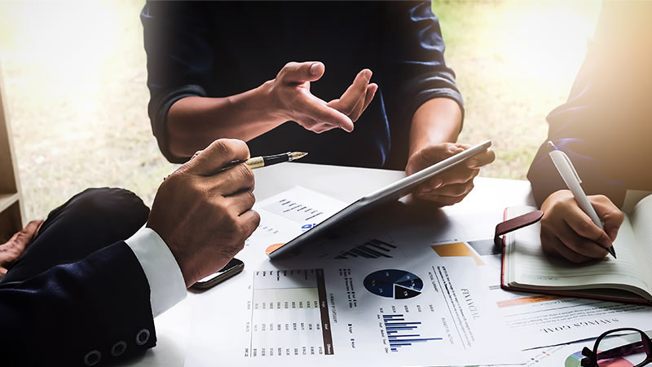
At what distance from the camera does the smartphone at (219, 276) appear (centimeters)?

78.5 centimetres

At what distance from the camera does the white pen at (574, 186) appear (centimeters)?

84.6 centimetres

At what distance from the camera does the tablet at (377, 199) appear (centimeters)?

74.9 centimetres

